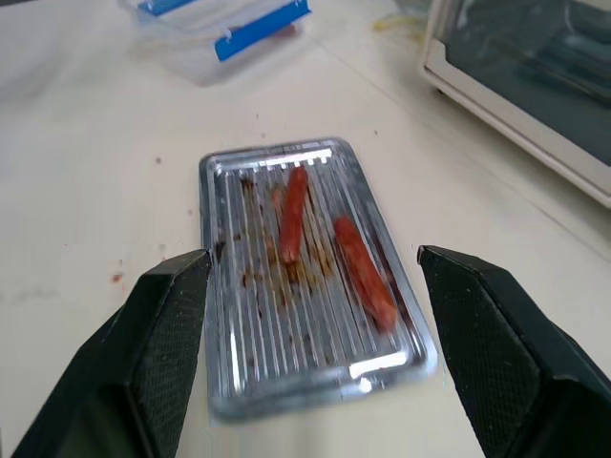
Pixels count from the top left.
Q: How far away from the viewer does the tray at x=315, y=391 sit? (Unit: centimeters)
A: 22.3
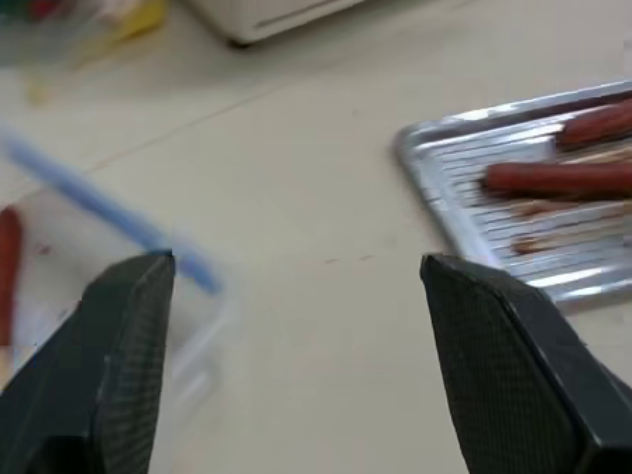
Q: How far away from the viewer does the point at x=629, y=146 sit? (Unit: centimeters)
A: 34.8
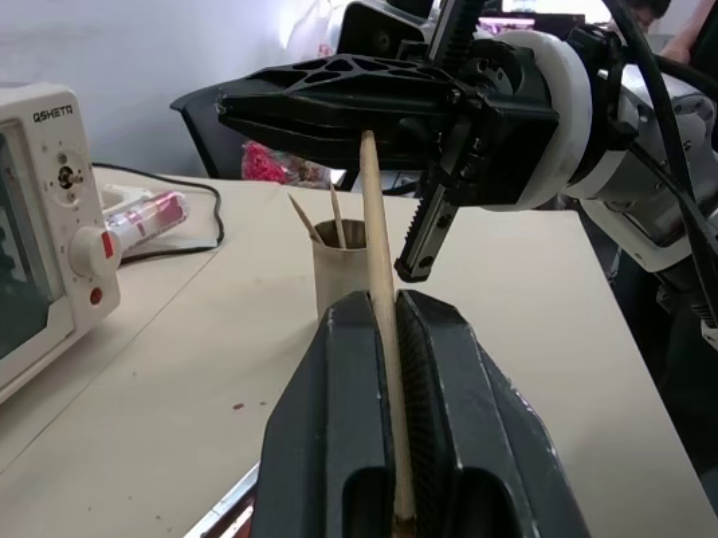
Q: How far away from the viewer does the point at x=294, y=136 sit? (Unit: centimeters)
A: 15.0
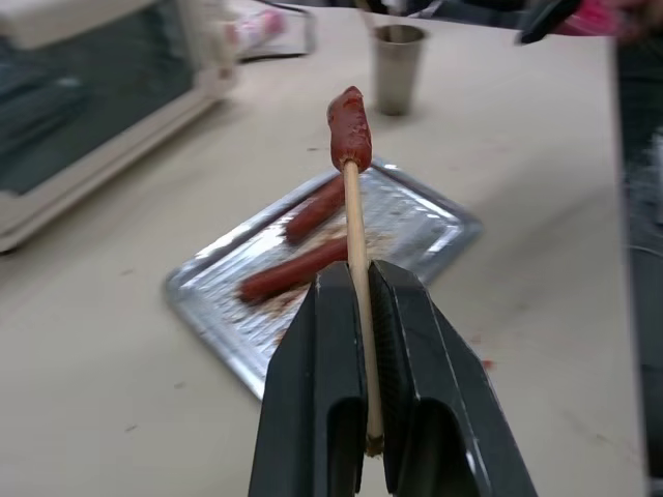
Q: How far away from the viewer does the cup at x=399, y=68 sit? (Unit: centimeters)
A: 44.0
